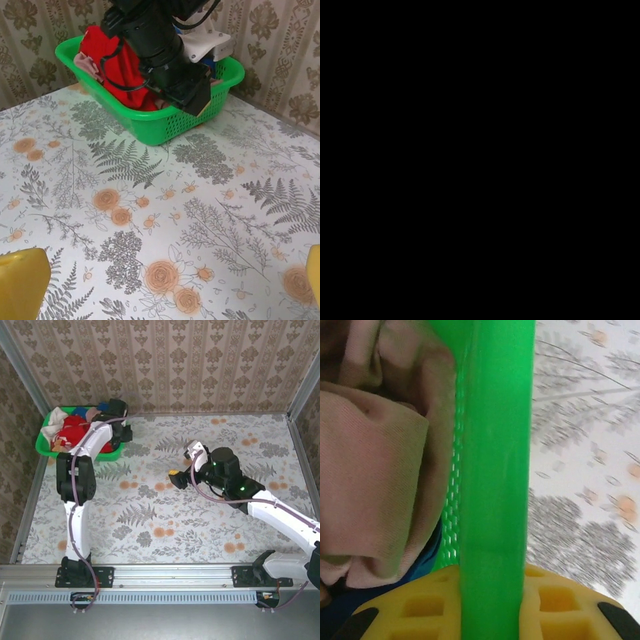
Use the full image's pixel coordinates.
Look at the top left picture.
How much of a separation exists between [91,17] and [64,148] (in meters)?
0.383

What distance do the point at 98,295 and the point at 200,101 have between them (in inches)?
11.29

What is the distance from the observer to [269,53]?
526 millimetres

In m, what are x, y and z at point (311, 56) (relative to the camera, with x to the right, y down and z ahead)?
(0.281, -0.192, 0.464)

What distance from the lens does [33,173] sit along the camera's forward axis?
45.3cm

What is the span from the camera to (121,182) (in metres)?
0.432

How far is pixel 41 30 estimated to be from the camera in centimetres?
61.4

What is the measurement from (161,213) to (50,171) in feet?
0.687

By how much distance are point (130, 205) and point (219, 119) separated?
10.64 inches

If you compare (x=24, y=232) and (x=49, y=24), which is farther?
(x=49, y=24)

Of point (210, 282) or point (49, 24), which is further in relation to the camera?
point (49, 24)

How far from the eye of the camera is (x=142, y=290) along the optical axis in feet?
1.030

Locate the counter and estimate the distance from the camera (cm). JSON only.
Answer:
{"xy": [160, 220], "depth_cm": 38.0}

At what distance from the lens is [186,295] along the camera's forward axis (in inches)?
12.09

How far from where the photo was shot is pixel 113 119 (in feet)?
1.806

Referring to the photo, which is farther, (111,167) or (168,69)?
(111,167)

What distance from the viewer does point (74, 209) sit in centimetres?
39.9

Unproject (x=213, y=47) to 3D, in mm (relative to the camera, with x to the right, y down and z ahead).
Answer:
(74, -155, 352)
